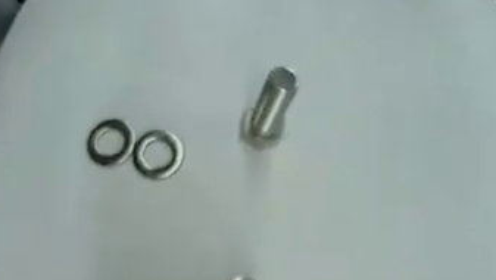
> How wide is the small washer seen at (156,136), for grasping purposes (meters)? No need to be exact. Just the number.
0.03
